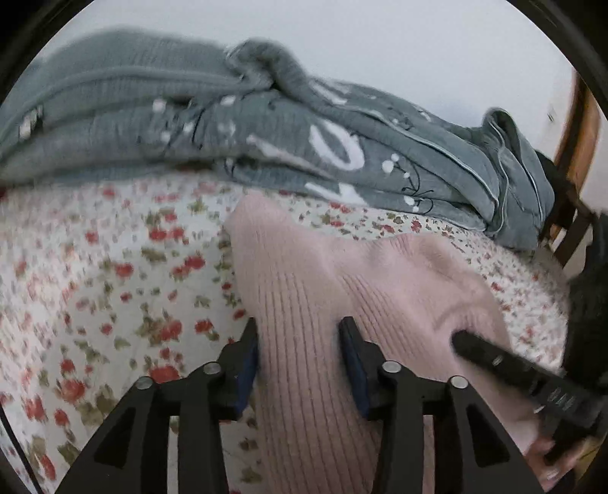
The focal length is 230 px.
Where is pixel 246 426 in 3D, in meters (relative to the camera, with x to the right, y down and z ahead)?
(-0.032, 0.095, 0.111)

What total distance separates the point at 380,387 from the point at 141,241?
0.25 meters

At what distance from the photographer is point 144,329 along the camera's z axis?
0.14 m

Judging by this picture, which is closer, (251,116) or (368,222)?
(251,116)

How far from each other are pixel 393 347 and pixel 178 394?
0.11m

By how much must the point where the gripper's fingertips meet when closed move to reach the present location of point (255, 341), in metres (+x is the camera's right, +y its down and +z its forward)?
(-0.021, 0.001, -0.026)

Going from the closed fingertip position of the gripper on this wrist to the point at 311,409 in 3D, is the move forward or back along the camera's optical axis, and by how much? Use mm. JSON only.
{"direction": "back", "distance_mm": 43}

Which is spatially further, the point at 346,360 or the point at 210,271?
the point at 210,271

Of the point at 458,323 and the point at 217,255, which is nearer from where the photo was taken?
the point at 458,323

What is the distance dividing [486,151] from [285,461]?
71.7 centimetres

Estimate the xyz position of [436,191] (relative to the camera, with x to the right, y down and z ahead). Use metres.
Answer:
(0.258, -0.138, 0.376)

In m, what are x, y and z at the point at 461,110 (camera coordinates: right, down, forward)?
(0.571, -0.544, 0.542)

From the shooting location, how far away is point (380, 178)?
1.122ft

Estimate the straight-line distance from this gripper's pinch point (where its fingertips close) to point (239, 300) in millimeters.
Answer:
74

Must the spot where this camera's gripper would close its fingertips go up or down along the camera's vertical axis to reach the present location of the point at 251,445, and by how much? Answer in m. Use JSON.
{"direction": "down", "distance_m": 0.069}

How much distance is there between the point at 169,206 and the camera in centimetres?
25.9

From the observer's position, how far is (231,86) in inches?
10.14

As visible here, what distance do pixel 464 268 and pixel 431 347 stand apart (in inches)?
4.17

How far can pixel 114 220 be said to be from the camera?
0.21 meters

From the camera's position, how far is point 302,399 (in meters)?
0.09

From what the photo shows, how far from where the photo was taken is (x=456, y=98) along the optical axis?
513 millimetres

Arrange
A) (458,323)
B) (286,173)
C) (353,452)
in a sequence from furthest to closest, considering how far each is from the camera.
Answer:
(286,173), (458,323), (353,452)

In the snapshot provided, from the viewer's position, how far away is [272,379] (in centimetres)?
9.9

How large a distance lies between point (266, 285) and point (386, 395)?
9.1cm

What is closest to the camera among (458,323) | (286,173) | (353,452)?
(353,452)

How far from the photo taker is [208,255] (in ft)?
0.71

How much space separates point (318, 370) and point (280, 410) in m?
0.03
